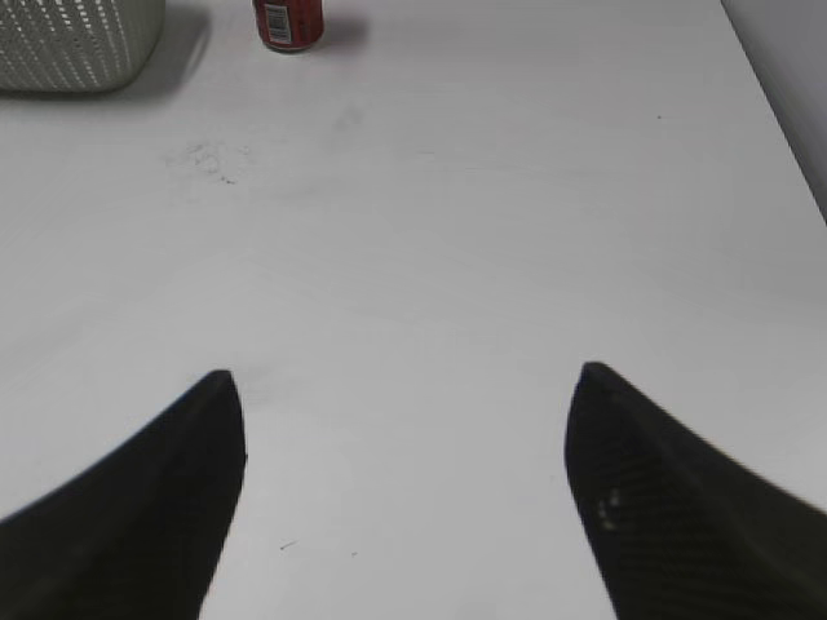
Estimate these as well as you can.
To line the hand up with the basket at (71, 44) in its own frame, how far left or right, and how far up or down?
Left: 23 cm / up: 4 cm.
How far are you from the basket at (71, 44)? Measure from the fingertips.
44 cm.
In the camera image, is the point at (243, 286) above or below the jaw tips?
Above.
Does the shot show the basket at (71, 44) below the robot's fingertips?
No.
